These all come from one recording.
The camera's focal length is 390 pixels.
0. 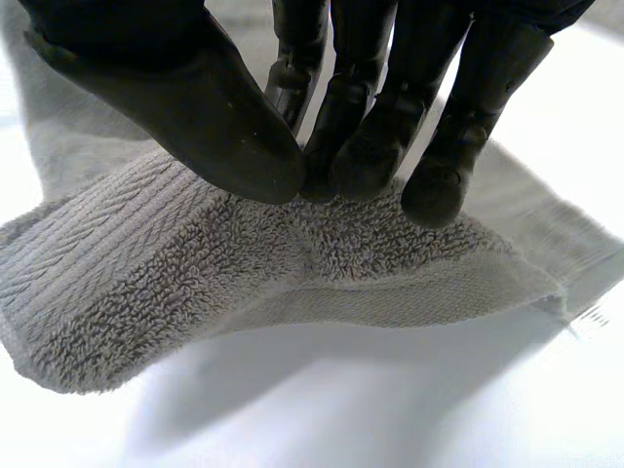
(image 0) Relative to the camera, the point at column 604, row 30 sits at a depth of 51.4 centimeters.
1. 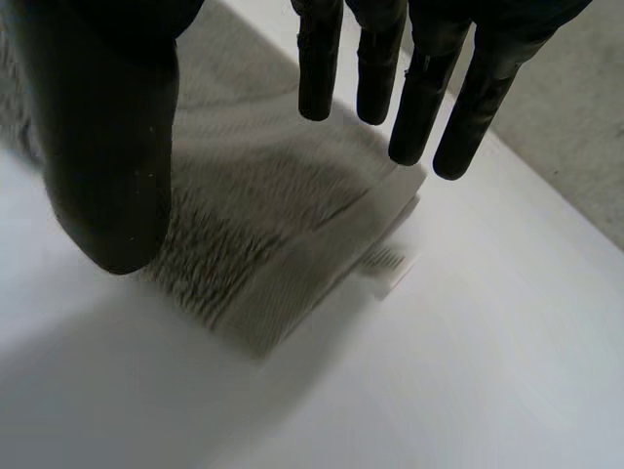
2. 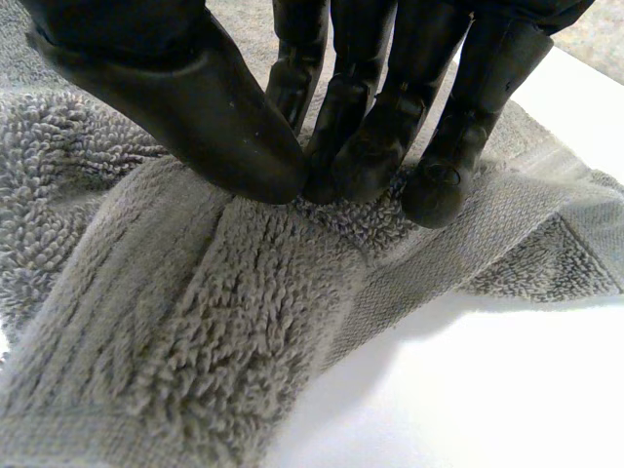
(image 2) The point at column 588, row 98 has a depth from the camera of 43.8 centimeters.
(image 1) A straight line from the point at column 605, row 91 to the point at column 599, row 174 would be 10.9 centimeters long.
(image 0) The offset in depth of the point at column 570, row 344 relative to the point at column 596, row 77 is -22.8 centimeters.
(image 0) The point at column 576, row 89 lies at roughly 44.0 centimeters from the camera.
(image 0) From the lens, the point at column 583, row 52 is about 48.7 centimeters away.
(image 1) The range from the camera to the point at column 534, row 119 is 55.2 centimeters.
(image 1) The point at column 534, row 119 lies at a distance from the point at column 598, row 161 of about 10.0 centimeters.
